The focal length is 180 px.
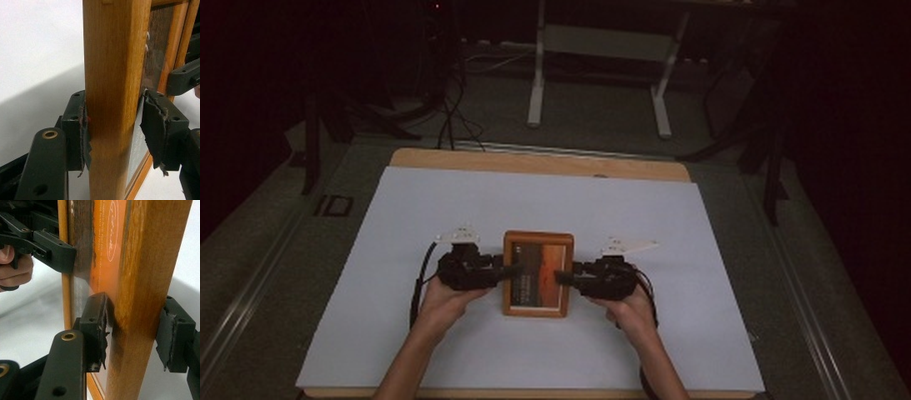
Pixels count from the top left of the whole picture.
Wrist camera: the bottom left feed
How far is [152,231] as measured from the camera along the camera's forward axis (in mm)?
61

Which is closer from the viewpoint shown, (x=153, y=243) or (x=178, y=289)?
(x=153, y=243)

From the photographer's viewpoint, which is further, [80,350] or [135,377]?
[135,377]

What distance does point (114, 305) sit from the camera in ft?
0.27

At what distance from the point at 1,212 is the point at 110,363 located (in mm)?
170

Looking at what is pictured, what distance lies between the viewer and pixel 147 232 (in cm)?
6.1

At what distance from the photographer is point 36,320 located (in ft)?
0.95

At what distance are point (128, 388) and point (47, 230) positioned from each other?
0.18 metres

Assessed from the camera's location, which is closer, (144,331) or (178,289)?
(144,331)

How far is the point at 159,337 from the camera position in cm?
8.5

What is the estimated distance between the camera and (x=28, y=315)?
0.31 meters

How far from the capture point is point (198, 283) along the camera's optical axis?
217 mm

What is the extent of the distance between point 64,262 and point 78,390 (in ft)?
0.39

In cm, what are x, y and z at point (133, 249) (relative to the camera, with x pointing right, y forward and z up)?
(1.2, 6.4, 1.8)

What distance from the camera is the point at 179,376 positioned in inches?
6.08

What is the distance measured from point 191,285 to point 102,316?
0.18 metres

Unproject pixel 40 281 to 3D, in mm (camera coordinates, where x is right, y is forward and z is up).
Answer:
(-122, 381, 39)
